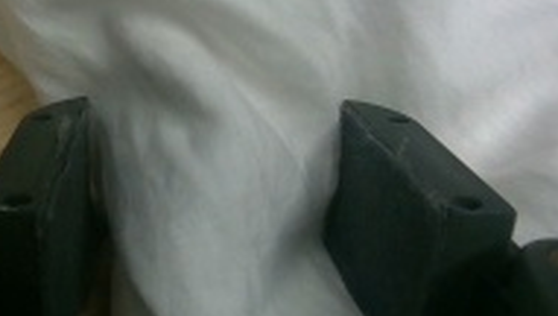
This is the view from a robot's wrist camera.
Tell me the distance between the camera and point (100, 136). Roughly is fine.
9 centimetres
Find the depth of point (214, 62). Roughly is fine.
10 centimetres
Ranking point (56, 112) and point (1, 197) by distance from the camera, which comes out farther?
point (56, 112)
need distance point (188, 288) to point (56, 112)
Roughly is fine.
3 centimetres
Tell me how far into the scene point (51, 253) sits, measured from the camera. Roughly is fine.
7 centimetres
Camera-to-point (188, 288) range? Roughly is fine.
8 centimetres
